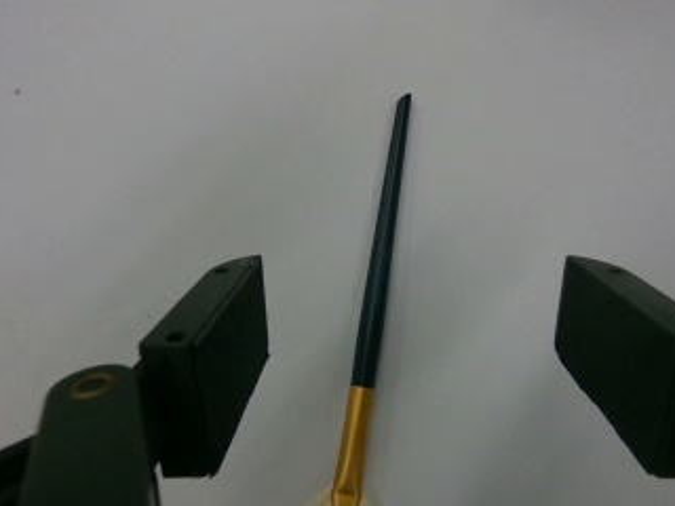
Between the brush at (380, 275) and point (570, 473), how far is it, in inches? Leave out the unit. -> 3.3
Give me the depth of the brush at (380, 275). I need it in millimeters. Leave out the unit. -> 156
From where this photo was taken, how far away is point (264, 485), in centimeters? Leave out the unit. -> 14.3
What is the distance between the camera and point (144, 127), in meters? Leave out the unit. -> 0.186
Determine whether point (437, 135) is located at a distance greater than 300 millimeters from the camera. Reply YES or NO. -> NO
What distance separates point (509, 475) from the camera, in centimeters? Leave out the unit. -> 13.5
